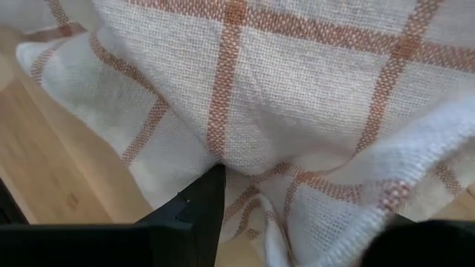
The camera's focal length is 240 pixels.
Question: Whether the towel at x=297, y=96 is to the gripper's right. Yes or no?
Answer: Yes.

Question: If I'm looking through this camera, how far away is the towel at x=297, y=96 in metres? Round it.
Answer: 0.09 m.

